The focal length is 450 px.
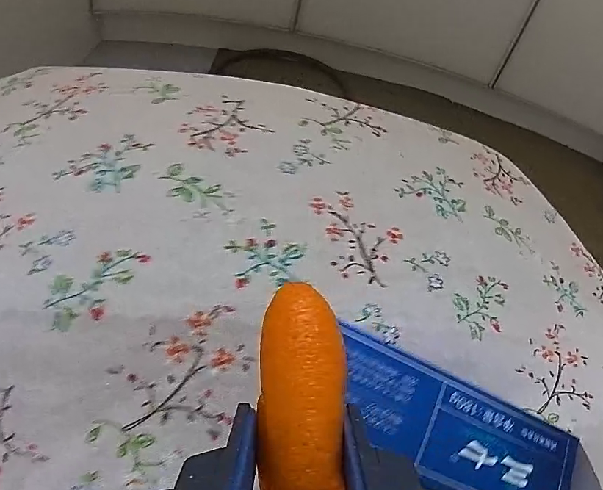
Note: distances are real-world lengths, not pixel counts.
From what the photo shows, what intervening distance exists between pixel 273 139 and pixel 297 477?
21.1 centimetres

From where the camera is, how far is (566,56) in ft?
2.376

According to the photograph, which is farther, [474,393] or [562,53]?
[562,53]

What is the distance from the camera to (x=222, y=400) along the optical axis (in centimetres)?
17.7

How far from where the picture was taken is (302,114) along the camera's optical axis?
290 millimetres

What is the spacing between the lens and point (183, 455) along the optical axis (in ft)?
0.527

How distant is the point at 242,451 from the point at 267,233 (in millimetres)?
144

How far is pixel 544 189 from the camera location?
0.777m

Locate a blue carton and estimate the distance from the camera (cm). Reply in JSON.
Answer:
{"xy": [456, 438], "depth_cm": 13.1}

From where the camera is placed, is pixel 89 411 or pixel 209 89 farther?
pixel 209 89

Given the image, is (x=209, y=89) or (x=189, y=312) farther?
(x=209, y=89)

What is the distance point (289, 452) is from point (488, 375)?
0.485ft

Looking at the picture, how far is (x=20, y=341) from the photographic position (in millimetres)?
169

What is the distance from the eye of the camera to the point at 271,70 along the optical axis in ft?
2.666

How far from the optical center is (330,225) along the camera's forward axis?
240 millimetres

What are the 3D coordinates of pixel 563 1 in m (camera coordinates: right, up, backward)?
(0.466, 0.462, -0.635)

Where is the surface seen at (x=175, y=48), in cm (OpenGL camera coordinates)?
(-24.7, 39.9, -82.7)

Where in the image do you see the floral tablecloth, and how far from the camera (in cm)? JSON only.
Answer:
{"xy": [44, 268], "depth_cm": 19.1}

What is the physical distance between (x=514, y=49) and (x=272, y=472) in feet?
2.876
